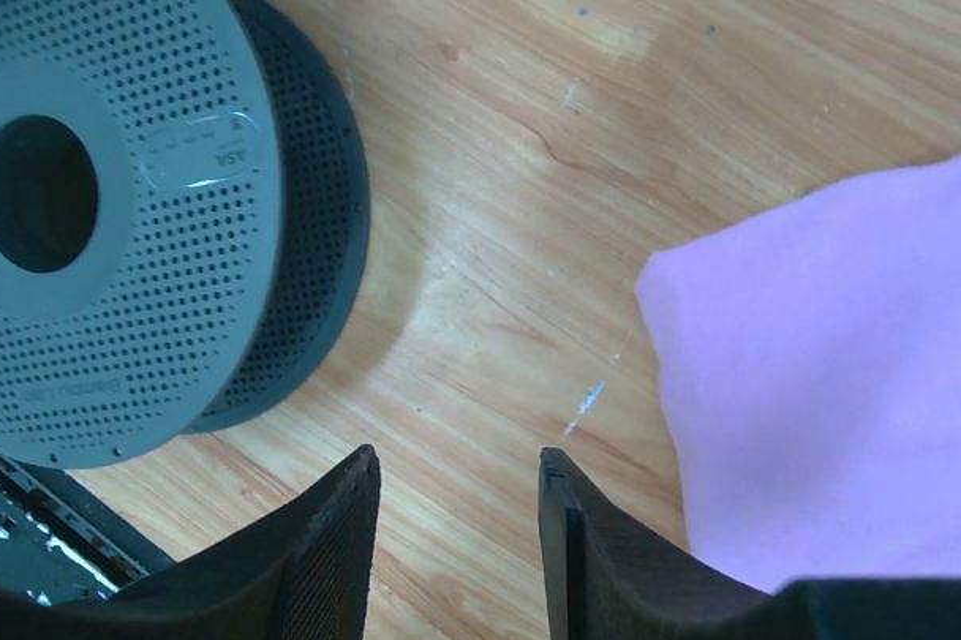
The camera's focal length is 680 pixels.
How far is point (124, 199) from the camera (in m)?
0.23
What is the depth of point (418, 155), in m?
0.27
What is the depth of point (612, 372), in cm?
26.0
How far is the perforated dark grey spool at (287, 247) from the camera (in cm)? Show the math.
True size ≈ 15.1 cm
Opposite edges: (271, 407), (310, 41)
Apparent size = √((310 − 271)² + (407 − 41)²) = 368 px
Distance = focal length × true size ÷ apparent size = 680 × 15.1 ÷ 368 = 27.9 cm
